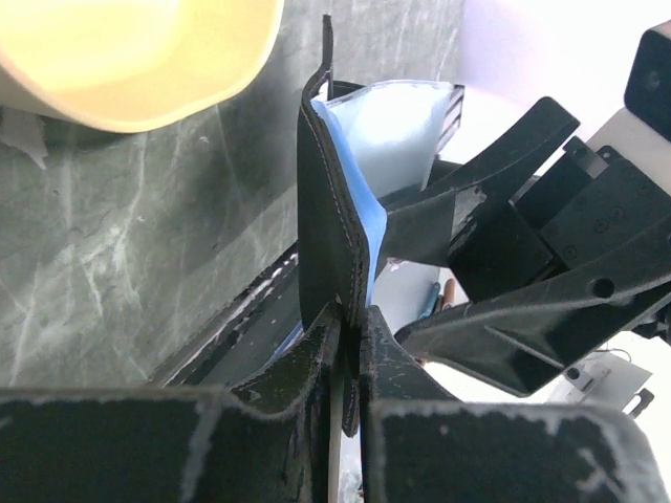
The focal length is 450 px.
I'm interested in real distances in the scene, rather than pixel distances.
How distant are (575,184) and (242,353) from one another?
20.4cm

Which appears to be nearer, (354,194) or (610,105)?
(354,194)

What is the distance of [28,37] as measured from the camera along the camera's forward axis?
12.8cm

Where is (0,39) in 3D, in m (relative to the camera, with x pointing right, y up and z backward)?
(-0.085, 0.054, -0.123)

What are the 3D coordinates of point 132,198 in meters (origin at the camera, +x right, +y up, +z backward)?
(-0.074, 0.019, -0.173)

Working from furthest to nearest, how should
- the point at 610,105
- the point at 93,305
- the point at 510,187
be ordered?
the point at 610,105 → the point at 510,187 → the point at 93,305

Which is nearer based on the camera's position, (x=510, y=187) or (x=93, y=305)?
(x=93, y=305)

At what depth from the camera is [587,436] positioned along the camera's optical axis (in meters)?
0.03

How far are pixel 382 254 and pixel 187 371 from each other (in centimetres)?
11.1

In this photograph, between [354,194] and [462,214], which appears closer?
[354,194]

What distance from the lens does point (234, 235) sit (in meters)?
0.24

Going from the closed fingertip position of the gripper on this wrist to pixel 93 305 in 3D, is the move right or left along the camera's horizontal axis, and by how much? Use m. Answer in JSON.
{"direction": "left", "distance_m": 0.093}

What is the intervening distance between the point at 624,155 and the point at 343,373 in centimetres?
18.0

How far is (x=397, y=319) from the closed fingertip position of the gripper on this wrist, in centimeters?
51.0

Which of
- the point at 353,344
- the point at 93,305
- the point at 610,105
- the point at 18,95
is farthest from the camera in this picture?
the point at 610,105

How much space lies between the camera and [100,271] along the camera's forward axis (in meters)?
0.17

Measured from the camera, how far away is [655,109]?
0.19 metres

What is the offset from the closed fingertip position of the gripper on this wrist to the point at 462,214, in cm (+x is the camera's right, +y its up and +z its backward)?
(5.5, 3.7, -6.7)

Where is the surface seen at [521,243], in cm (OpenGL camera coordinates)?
(9.4, 0.4, -22.0)

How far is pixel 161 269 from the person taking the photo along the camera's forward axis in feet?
0.64

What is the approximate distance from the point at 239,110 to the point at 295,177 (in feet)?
0.23

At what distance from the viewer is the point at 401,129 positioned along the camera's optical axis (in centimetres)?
17.2

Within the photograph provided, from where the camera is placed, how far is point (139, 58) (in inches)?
6.10

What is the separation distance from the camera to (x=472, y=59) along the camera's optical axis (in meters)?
0.67

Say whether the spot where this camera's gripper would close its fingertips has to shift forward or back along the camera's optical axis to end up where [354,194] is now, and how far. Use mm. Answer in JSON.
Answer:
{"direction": "back", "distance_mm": 22}

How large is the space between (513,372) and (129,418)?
196 millimetres

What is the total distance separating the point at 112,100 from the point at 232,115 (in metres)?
0.09
